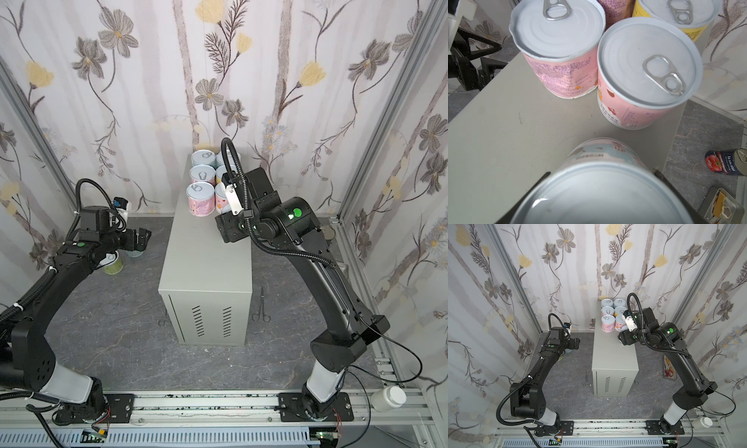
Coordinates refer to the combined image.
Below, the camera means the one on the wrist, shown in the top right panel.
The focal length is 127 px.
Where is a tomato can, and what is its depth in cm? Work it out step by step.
Location: (722, 164)
Edges: (731, 175), (734, 148)
Span in pixels = √((734 - 731)² + (175 - 148)²) = 27 px
Real span ≈ 7.8 cm
Depth = focal length × real span / span in pixels = 127 × 7.8 / 27 = 36.7 cm
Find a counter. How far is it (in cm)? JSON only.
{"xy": [495, 135], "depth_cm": 12.8}
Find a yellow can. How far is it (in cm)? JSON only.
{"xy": [690, 11], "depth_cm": 11.1}
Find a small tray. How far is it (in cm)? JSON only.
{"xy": [738, 212], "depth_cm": 39.7}
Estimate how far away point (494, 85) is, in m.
0.147
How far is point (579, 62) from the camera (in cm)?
9.8
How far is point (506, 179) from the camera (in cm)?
11.5
